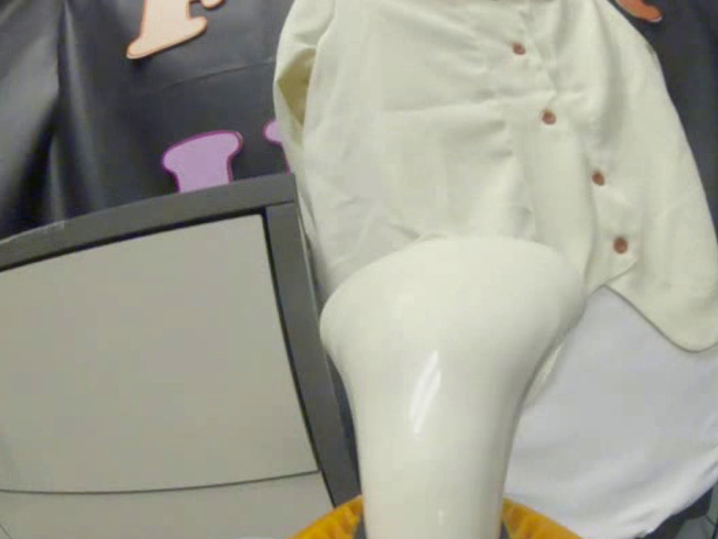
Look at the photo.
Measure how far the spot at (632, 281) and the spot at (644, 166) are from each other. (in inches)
5.7 inches.

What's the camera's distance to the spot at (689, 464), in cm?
28.9 centimetres.

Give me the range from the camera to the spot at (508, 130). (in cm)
37.2 centimetres.

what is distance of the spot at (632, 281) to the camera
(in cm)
34.3 centimetres.

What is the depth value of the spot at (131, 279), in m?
0.205 metres.

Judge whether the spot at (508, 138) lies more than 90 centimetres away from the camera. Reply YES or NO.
NO.

